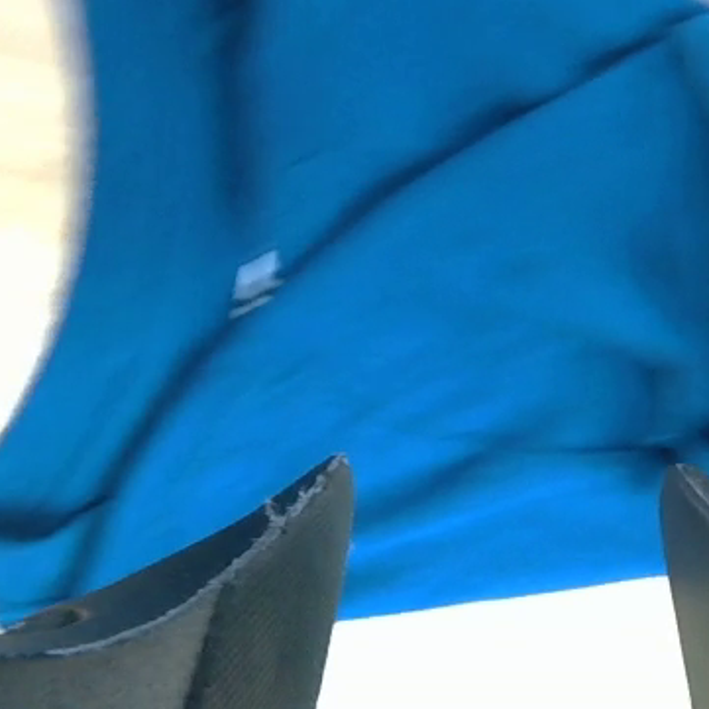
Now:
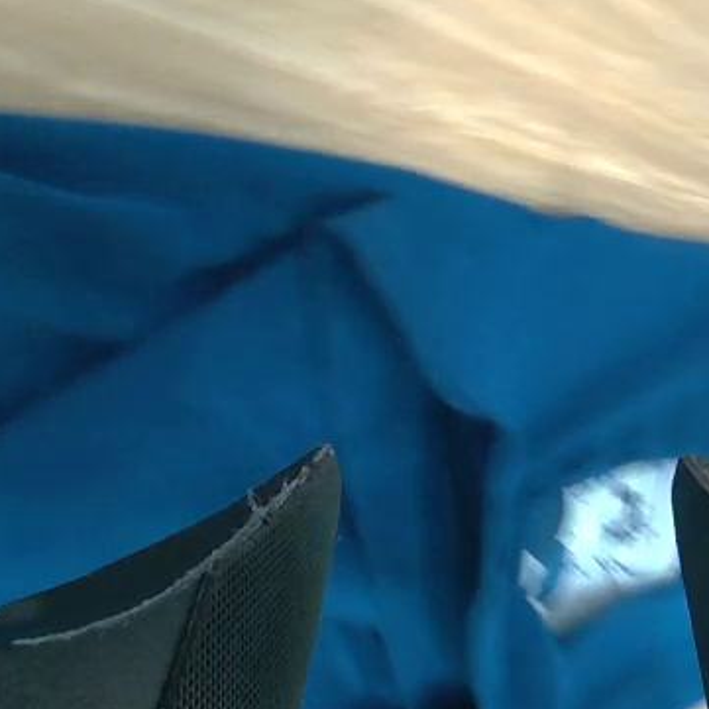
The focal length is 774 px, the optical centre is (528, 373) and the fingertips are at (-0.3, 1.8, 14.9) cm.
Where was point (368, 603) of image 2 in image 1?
[676, 345]
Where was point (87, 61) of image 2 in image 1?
out of view
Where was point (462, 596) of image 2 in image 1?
out of view
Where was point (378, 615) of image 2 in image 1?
[680, 354]
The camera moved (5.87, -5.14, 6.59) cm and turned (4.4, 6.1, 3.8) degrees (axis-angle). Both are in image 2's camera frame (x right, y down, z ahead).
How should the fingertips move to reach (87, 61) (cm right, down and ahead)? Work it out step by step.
Match in image 1: out of view, so can't triangulate
Estimated depth ≈ 15.0 cm
Right of the camera ≈ -8.7 cm
Down from the camera ≈ -6.1 cm
From the fingertips = (right, down, depth) − fingertips = (-8.7, -6.1, 15.0) − (-0.3, 1.8, 14.9) = (-8.4, -7.9, 0.1) cm
Would the fingertips close on that exact spot? no
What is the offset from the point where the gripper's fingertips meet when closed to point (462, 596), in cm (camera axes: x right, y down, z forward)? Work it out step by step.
Match in image 1: out of view, so can't triangulate
Estimated depth ≈ 23.4 cm
Right of the camera = (x − centre x) × depth ÷ focal length = (462 − 528) × 23.4 ÷ 774 = -2.0 cm
Down from the camera = (y − centre y) × depth ÷ focal length = (596 − 373) × 23.4 ÷ 774 = 6.7 cm
From the fingertips = (right, down, depth) − fingertips = (-2.0, 6.7, 23.4) − (-0.3, 1.8, 14.9) = (-1.7, 4.9, 8.5) cm
Would the fingertips close on that exact spot? no
